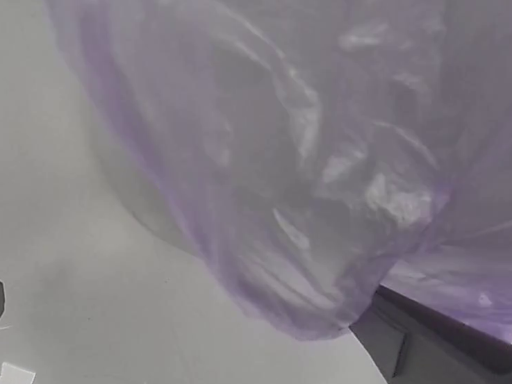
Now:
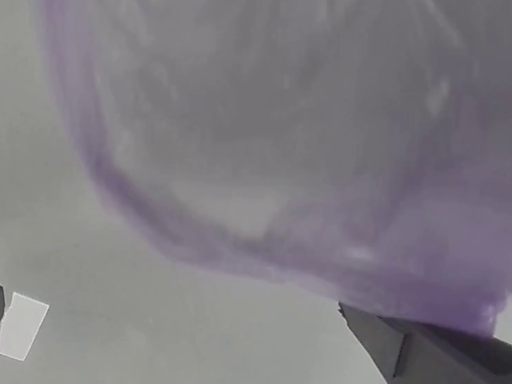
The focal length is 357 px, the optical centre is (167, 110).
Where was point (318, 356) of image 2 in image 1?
out of view
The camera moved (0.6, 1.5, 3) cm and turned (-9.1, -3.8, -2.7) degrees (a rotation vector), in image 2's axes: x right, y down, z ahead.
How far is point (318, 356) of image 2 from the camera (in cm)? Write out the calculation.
Same point in image 1: out of view, so can't triangulate
Depth by eye ≈ 19.3 cm
